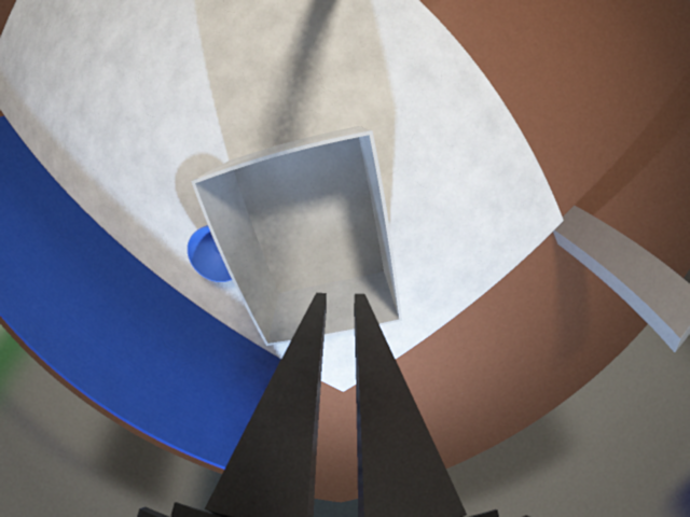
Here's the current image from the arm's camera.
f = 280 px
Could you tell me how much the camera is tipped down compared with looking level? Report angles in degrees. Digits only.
61
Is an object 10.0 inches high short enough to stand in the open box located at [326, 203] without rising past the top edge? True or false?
false
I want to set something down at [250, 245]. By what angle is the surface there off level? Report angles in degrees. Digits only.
90
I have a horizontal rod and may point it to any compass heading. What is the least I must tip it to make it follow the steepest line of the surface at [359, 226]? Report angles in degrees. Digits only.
0
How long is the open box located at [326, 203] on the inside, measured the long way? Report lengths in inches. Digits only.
11.6
